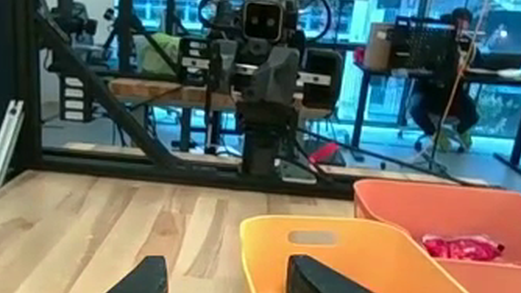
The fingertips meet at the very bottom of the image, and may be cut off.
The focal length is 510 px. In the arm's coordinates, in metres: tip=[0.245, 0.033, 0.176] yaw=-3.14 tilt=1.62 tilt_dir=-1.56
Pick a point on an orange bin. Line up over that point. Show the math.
Orange bin: pixel (367, 248)
Where the gripper would land: below the picture
Error right in the picture ≈ 0.156 m
Error up in the picture ≈ 0.323 m
Picture right, in the arm's axes = (cos(yaw), sin(yaw)) = (cos(-3.14), sin(-3.14)) = (-1.000, -0.002)
Picture up, in the arm's axes = (-sin(yaw), cos(yaw)) = (0.002, -1.000)
Move = error right · picture right + error up · picture up = 0.156 · (-1.000, -0.002) + 0.323 · (0.002, -1.000) = (-0.155, -0.323) m
New position = tip + move = (0.245, 0.033) + (-0.155, -0.323) = (0.090, -0.290) m
Length of the move = √((-0.155)² + (-0.323)²) = 0.358 m
Lined up to begin with (within 0.02 m)? 0.358 ≥ 0.02, so no
